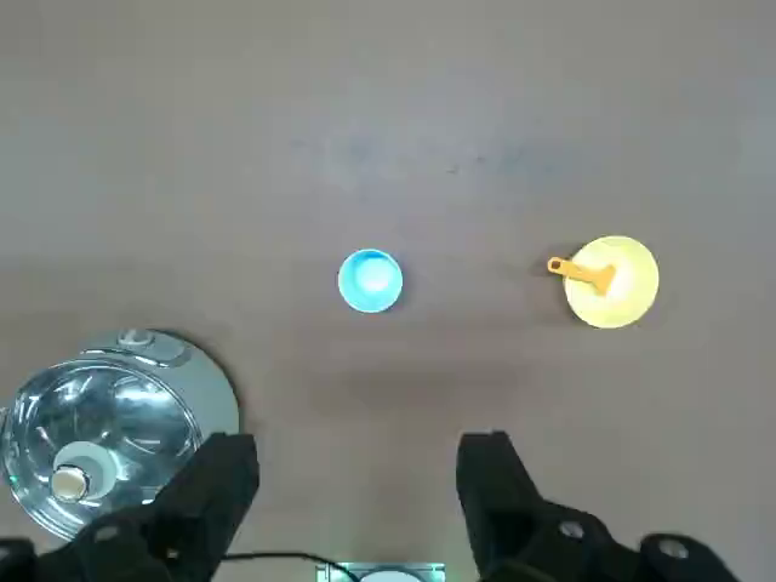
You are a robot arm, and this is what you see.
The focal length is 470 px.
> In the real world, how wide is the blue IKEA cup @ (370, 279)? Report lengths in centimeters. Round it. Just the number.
8
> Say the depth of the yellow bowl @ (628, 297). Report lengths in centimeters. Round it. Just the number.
62
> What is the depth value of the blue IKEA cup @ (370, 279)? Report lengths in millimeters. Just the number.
636
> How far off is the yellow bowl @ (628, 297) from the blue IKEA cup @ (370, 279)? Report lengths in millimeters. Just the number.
347
